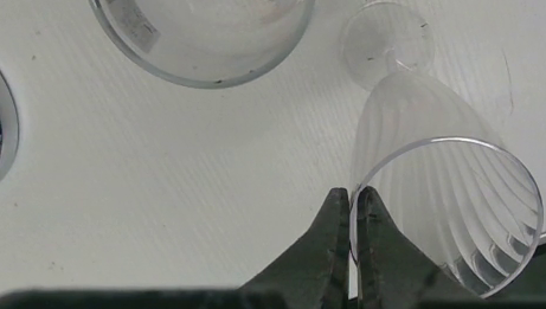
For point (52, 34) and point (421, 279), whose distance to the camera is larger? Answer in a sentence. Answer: The farther one is point (52, 34).
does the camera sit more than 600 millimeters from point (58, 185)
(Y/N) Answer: N
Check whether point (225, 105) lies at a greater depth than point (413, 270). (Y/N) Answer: Y
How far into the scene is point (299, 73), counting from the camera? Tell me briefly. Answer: Estimated at 338 millimeters.
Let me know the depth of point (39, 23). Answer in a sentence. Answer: I'd say 339 millimeters.
